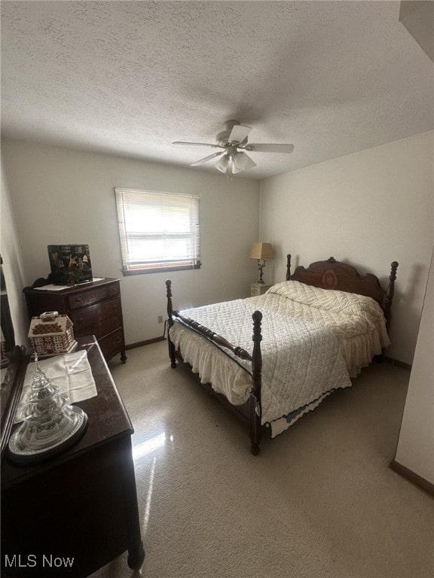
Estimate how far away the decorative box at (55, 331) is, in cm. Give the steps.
Edge pixels: (28, 335), (74, 335)
Real span ~ 29.3 cm
Span in pixels = 74 - 28 = 46 px
Focal length ~ 230 px
Depth = focal length * real span / span in pixels = 230 * 29.3 / 46 = 146.5 cm
